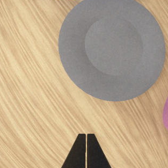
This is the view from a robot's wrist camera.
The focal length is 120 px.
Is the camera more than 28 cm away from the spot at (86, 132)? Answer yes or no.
no

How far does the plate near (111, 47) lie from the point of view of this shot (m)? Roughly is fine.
roughly 0.15 m

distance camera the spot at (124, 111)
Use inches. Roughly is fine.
roughly 6 in

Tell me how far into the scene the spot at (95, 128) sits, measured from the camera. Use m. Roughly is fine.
roughly 0.17 m

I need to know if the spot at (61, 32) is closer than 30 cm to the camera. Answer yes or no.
yes

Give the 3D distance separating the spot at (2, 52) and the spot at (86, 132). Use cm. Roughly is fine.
roughly 17 cm

